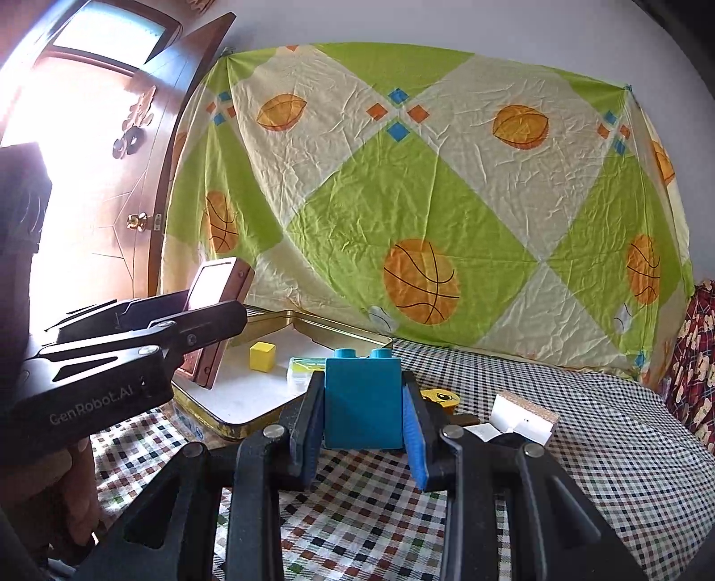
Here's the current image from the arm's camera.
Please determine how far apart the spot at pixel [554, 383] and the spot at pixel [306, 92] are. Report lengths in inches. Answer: around 32.5 in
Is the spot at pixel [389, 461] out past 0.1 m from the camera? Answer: yes
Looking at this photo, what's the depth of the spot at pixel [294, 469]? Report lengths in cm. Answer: around 6.5 cm
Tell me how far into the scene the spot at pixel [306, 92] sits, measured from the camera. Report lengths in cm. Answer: around 51.0 cm
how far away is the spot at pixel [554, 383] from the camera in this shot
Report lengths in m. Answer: around 0.387 m
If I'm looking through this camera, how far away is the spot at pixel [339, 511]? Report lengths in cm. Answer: around 14.2 cm
